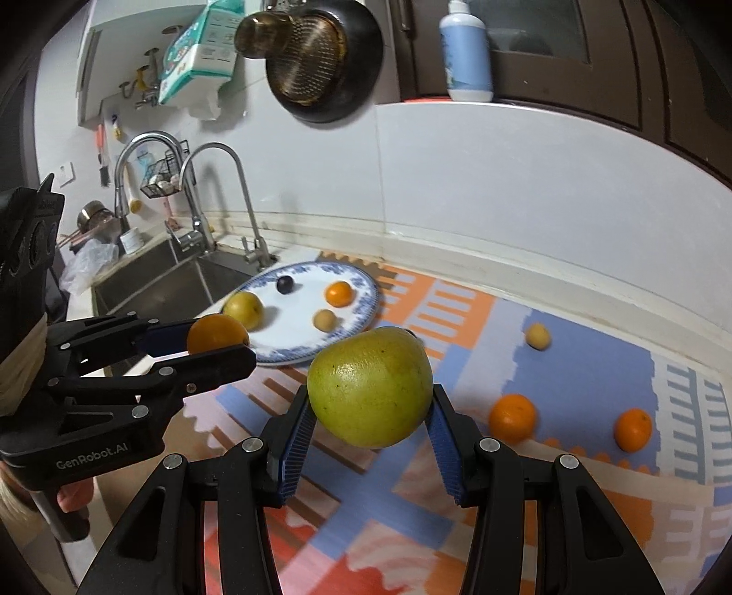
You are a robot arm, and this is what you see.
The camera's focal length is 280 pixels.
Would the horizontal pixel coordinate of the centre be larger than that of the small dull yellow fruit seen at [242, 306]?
Yes

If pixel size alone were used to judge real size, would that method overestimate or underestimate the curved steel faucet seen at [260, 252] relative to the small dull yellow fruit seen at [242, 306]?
Underestimate

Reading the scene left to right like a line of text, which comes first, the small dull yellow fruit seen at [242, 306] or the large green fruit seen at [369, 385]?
The small dull yellow fruit

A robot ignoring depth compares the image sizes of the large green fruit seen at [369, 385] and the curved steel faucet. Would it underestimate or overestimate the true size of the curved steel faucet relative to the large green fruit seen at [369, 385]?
Underestimate

